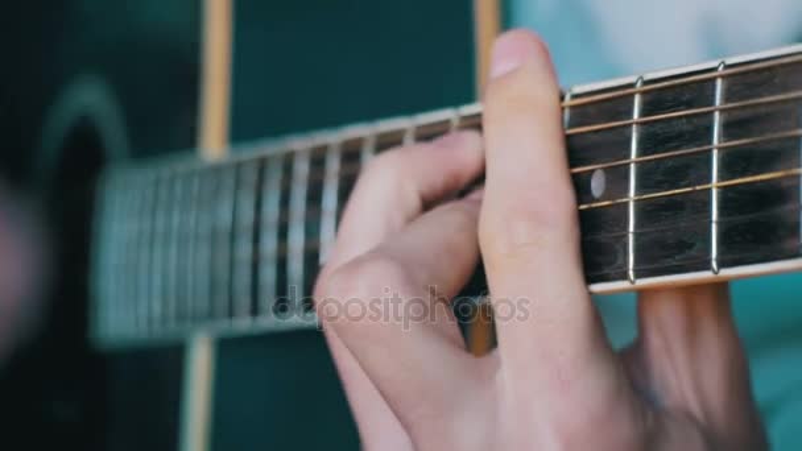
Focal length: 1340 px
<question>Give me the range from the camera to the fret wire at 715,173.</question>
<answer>0.281 m</answer>
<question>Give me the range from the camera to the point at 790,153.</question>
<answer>0.272 m</answer>
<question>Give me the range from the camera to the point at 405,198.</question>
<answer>0.333 m</answer>
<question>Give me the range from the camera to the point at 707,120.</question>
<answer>0.286 m</answer>
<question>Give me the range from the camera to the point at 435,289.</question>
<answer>0.302 m</answer>
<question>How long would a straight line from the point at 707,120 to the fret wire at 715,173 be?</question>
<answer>0.013 m</answer>
